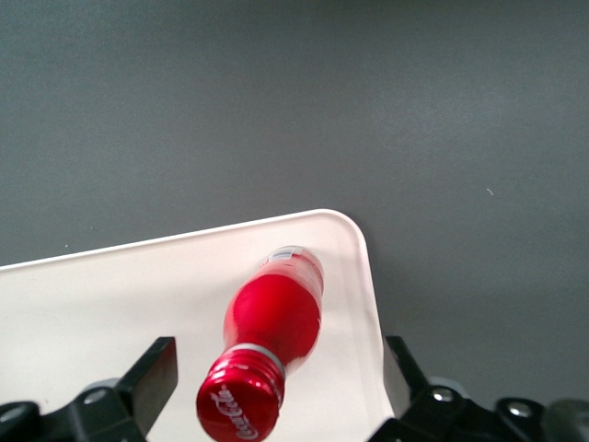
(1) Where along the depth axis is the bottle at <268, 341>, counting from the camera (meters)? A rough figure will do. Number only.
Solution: 0.14
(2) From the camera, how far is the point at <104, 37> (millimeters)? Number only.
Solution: 296
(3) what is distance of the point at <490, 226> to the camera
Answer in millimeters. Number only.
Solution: 291
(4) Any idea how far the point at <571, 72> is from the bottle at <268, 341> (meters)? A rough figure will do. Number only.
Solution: 0.31
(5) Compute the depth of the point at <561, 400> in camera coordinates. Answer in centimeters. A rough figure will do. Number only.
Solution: 29
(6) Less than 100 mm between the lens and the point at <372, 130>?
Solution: no
